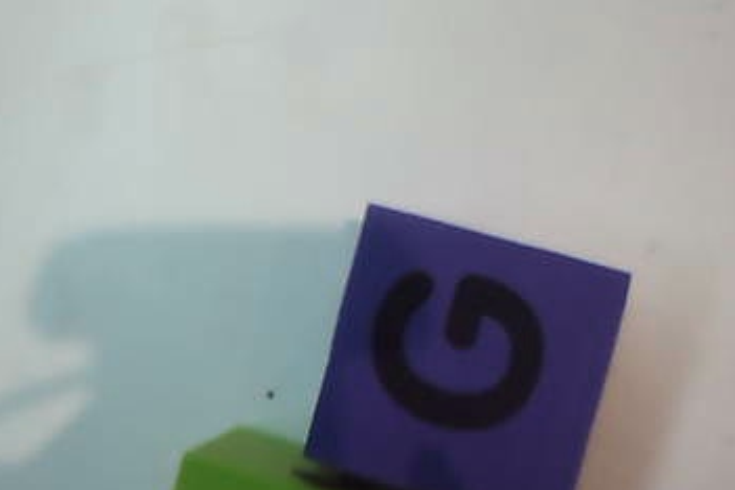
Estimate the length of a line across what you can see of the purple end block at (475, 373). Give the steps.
Real size ~ 4.8 cm
Edge pixels: (335, 336), (596, 405)
Size in pixels = sqrt((596 - 335)**2 + (405 - 336)**2) = 270 px
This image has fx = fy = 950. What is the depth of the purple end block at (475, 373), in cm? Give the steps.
Depth = focal length * real size / size in pixels = 950 * 4.8 / 270 = 16.9 cm
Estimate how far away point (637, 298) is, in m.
0.219
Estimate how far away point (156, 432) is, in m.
0.233
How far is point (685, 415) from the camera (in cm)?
21.6
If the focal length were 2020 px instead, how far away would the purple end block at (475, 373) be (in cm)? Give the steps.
Depth = focal length * real size / size in pixels = 2020 * 4.8 / 270 = 35.9 cm
